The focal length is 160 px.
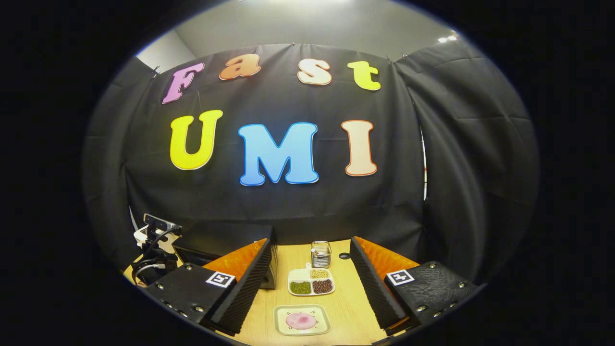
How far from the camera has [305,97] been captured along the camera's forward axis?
61.4 cm

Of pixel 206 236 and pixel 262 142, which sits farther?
pixel 262 142

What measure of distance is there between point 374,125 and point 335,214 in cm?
52.6

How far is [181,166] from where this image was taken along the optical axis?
1.785 ft

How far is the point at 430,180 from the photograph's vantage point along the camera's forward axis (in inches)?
24.76

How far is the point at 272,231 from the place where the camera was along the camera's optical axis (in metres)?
0.513

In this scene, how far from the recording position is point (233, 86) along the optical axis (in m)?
0.554

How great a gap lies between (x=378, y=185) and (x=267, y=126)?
60.0cm

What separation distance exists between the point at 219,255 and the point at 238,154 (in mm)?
452

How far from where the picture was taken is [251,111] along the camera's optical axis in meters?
0.583

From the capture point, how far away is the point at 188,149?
0.547m

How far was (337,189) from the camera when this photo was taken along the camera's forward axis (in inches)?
26.55

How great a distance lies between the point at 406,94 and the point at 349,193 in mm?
759

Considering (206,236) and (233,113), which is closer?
(206,236)

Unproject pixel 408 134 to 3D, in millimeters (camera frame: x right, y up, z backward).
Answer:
(539, 256, -675)

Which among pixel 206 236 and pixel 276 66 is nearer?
pixel 206 236

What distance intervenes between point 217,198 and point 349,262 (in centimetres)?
65.1

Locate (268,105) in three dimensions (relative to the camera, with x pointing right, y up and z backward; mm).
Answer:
(-174, 351, -593)

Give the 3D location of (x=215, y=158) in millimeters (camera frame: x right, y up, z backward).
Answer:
(-405, 91, -579)

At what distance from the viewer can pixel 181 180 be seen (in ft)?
1.809

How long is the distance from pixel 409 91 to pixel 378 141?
0.483m
